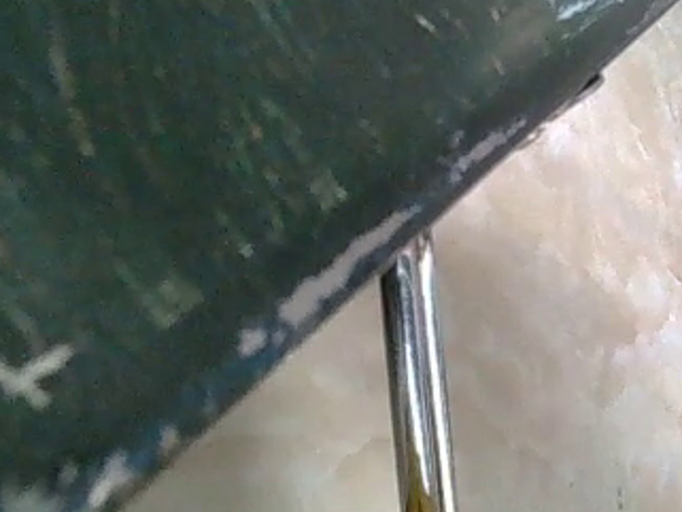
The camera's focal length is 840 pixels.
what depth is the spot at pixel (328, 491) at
6.3 inches
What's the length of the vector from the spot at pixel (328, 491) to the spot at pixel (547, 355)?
4.1 inches
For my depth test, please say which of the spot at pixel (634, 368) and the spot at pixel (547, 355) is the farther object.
the spot at pixel (634, 368)
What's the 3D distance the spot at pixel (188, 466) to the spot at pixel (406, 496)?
2.2 inches
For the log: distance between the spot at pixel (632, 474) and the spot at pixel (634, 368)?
1.6 inches
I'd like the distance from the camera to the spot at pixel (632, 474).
10.4 inches
